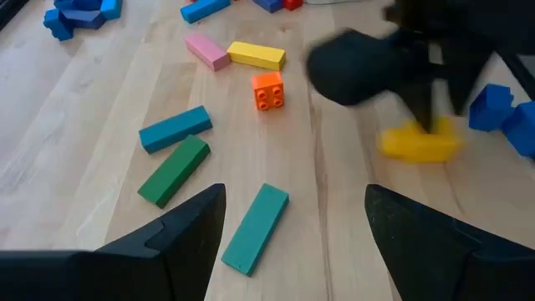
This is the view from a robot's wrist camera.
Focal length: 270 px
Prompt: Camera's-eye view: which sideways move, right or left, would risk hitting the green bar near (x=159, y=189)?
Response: left

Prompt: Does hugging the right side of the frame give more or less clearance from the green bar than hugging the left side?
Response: more

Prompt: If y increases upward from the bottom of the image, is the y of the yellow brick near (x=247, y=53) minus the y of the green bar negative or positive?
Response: positive

